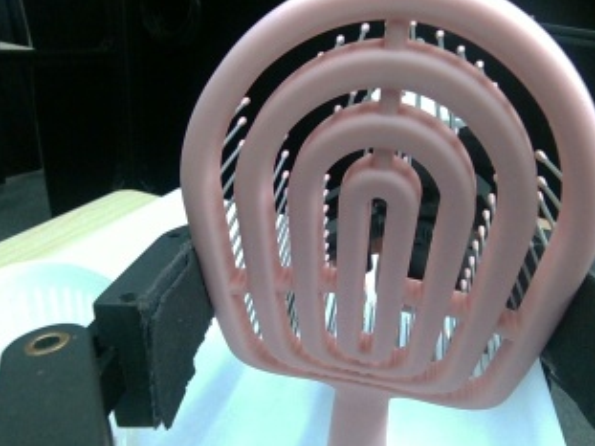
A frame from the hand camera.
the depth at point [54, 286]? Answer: 26.7 centimetres.
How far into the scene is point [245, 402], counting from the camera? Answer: 31.2 centimetres.
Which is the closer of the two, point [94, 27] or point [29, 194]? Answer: Point [94, 27].
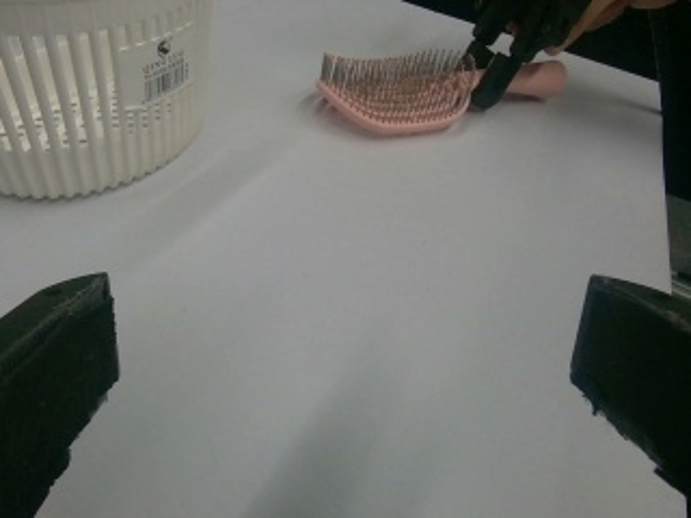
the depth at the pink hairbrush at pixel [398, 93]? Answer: 35.7 centimetres.
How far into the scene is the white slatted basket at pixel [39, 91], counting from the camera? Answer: 18.4 centimetres.
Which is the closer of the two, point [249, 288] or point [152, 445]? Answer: Point [152, 445].
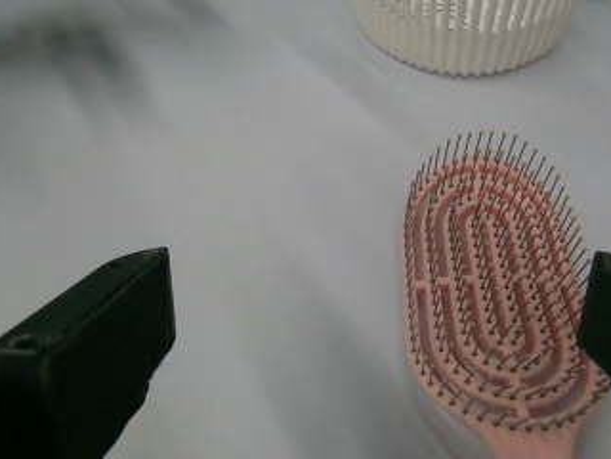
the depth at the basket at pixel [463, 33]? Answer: 22.6 centimetres.
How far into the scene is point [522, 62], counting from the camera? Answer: 24.1 centimetres.
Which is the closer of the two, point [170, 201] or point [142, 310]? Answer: Point [142, 310].
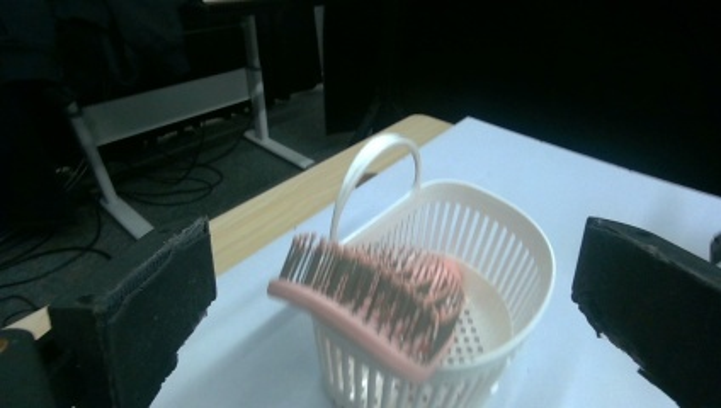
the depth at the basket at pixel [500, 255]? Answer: 27.2 centimetres.
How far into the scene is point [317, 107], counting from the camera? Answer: 226.9 centimetres.
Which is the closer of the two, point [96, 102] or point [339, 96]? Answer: Point [96, 102].
